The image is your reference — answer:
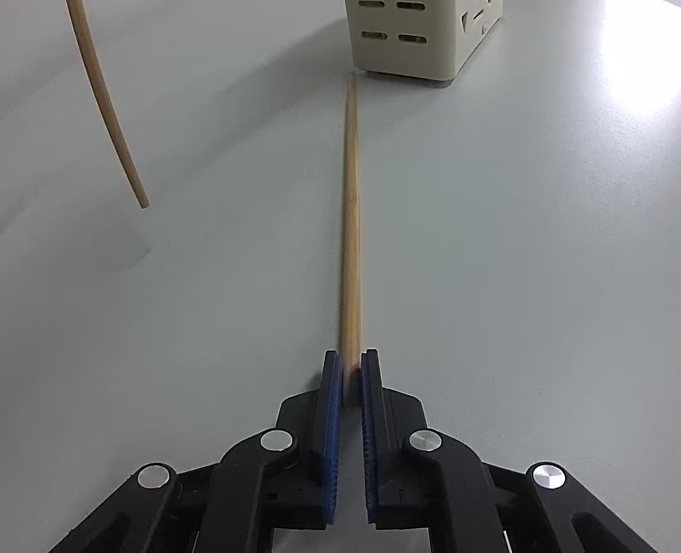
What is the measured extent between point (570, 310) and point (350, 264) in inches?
3.21

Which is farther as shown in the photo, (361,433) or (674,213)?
(674,213)

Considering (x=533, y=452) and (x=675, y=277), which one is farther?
(x=675, y=277)

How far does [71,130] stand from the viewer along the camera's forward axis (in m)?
0.267

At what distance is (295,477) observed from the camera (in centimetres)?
7.3

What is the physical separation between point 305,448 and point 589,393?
0.291 feet

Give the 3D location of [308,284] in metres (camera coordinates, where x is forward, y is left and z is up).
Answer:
(0.142, 0.012, -0.003)

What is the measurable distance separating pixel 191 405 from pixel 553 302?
0.129 m

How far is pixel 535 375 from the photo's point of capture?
0.112 meters

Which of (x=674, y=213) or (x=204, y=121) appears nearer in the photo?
(x=674, y=213)

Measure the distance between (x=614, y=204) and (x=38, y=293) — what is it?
285 mm

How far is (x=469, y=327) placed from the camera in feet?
0.411

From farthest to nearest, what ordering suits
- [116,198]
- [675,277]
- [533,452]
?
1. [116,198]
2. [675,277]
3. [533,452]

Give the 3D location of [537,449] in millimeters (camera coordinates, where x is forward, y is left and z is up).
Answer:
(96, -56, -50)

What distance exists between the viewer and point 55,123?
293 mm

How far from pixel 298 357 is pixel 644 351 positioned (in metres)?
0.120

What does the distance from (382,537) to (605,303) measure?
0.360 ft

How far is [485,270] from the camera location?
13.7 centimetres

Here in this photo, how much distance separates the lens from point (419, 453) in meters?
0.073

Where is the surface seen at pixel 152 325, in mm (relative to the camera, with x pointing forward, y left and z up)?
(141, 73, -19)

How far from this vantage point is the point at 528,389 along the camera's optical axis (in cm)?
10.9

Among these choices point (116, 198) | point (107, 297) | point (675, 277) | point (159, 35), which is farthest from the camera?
point (159, 35)

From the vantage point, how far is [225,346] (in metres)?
0.131
